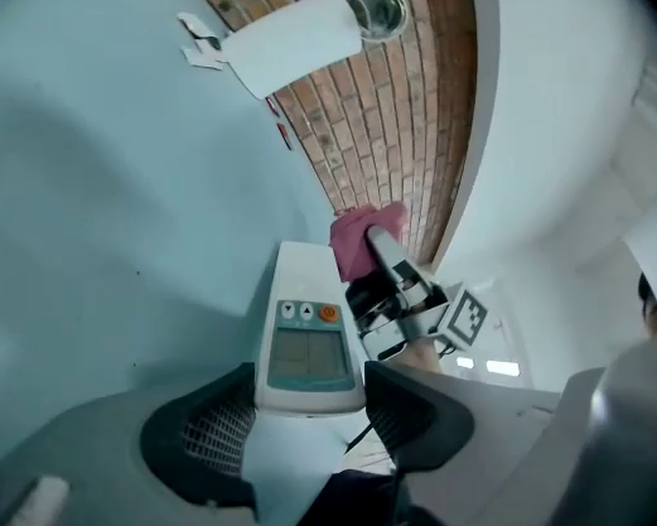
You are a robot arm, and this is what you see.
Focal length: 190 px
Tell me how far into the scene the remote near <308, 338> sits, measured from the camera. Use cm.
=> 9.8 centimetres.
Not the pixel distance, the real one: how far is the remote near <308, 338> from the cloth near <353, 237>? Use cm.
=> 15.4 centimetres.
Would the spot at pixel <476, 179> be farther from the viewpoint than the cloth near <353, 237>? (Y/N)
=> Y.
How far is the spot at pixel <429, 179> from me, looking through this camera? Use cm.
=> 87.0 centimetres.
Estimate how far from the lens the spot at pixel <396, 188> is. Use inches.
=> 35.1 inches.
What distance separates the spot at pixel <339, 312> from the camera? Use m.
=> 0.111 metres.
